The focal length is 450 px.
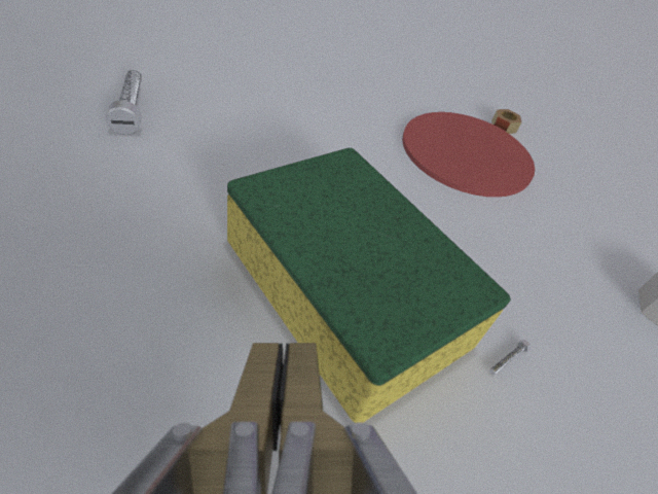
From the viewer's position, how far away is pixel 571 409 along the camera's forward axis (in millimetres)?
198

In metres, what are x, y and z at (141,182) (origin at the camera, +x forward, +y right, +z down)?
(0.252, -0.104, -0.036)

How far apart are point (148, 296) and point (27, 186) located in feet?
0.325

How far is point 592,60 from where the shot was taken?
0.500 meters

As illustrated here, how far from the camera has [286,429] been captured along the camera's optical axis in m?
0.115

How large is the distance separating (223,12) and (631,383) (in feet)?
1.409

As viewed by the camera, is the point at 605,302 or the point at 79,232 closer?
the point at 79,232

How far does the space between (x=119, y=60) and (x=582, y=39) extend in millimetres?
515

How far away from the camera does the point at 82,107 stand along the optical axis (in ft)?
0.951

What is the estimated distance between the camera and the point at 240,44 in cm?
38.6

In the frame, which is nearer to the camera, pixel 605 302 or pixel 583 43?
pixel 605 302

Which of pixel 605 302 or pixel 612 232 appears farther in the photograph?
pixel 612 232

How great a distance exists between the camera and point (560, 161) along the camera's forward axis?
1.120ft

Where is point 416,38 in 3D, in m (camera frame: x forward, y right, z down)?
(0.460, 0.089, -0.212)

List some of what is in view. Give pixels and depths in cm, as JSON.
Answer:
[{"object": "nut", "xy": [507, 120], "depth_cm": 34.9}, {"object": "bolt", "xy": [511, 356], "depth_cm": 20.8}, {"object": "coaster", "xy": [468, 154], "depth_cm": 31.8}, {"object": "sponge", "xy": [360, 276], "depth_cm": 17.9}]

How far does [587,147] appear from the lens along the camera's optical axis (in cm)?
36.2

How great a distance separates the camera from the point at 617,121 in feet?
1.323

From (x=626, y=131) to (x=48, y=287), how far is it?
0.445m
